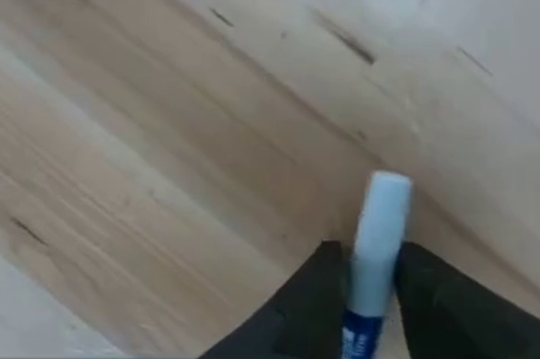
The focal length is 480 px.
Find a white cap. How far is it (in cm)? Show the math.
Position in the image: (383, 219)
Endpoints: (362, 314), (393, 173)
Size in the image = √((393 − 362)² + (314 − 173)²) = 144 px
True size ≈ 2.8 cm
Distance from the camera = focal length × true size ÷ size in the image = 480 × 2.8 ÷ 144 = 9.3 cm
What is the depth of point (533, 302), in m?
0.096
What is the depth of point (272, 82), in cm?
9.1
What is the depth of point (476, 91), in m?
0.089
